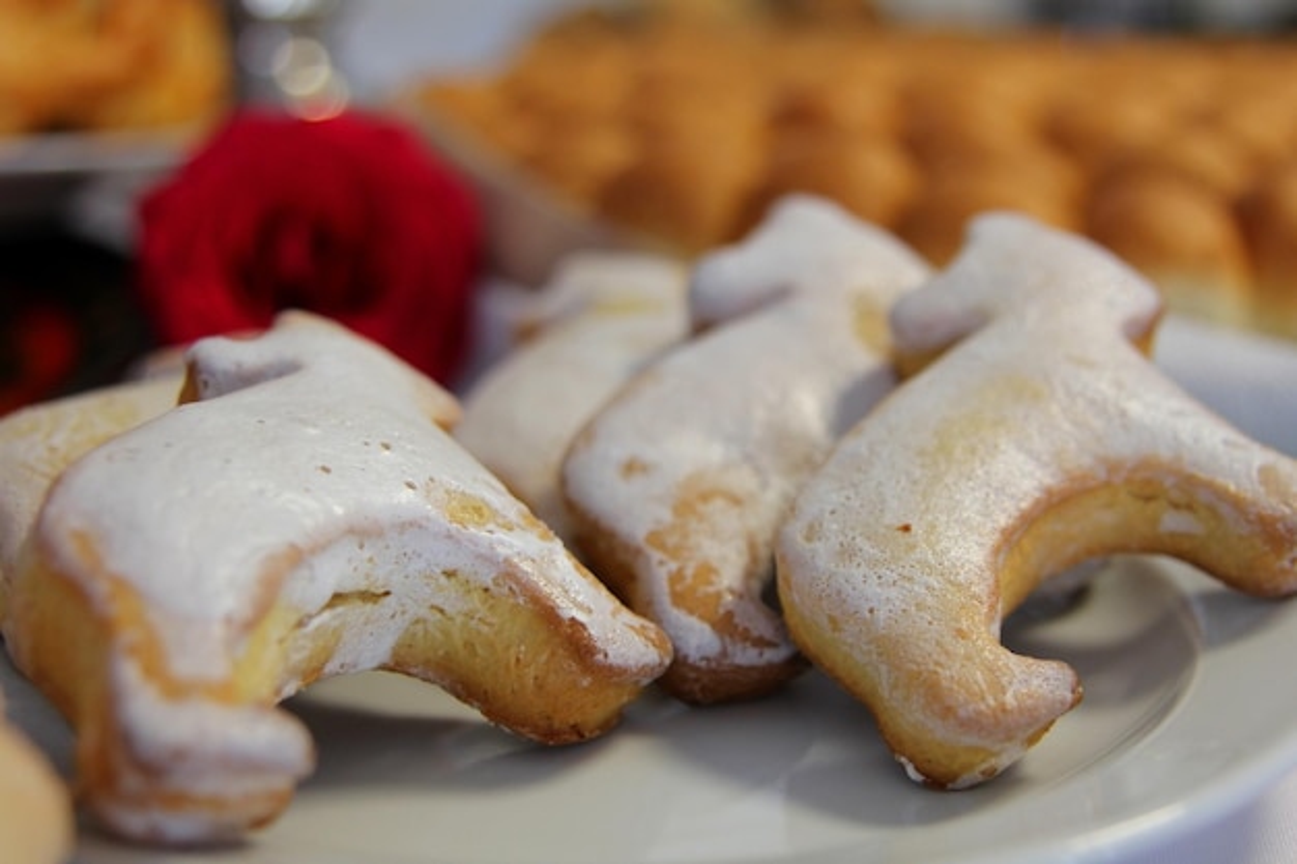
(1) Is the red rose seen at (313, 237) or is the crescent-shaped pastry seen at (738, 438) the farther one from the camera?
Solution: red rose
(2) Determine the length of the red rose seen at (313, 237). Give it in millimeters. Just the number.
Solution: 69
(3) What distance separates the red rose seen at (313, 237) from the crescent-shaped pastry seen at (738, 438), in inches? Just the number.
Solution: 6.6
